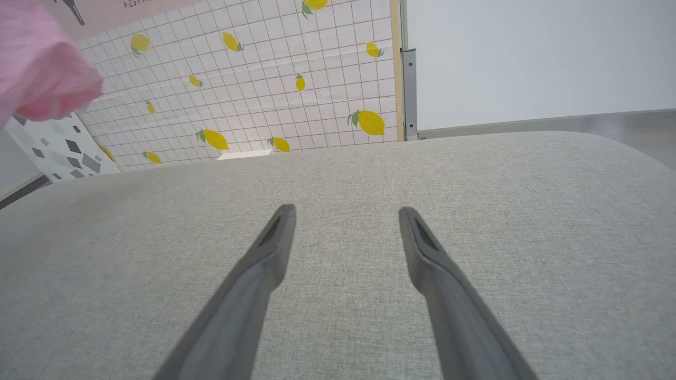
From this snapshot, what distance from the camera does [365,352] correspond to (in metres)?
0.14

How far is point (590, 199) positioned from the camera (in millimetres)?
216

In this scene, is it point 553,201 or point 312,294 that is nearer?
point 312,294

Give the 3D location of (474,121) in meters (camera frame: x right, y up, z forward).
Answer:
(0.462, 0.231, 0.878)

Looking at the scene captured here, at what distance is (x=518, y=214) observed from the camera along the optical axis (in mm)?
211

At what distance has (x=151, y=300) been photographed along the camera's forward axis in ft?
0.65

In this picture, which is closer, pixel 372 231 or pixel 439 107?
pixel 372 231

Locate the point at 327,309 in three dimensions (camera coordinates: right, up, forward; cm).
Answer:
(-0.6, -7.7, 16.9)

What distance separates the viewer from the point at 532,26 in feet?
2.29

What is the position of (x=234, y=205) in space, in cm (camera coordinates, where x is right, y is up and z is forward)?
(-11.1, -1.7, 28.2)

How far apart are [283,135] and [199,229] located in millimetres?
631

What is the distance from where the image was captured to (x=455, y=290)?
0.233 ft

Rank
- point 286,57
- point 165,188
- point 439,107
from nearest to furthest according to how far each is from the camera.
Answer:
point 165,188 < point 286,57 < point 439,107

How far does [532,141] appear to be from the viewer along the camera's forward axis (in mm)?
311

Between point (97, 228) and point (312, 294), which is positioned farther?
point (97, 228)

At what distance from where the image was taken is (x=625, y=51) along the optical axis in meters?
0.69

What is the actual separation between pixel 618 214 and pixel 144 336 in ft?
1.20

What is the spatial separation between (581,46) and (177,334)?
1.08m

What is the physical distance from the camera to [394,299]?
167 millimetres

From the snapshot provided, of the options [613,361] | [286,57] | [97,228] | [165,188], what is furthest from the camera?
[286,57]

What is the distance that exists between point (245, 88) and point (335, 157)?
0.58m

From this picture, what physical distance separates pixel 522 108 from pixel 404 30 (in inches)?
17.96

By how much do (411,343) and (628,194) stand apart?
23.5 cm
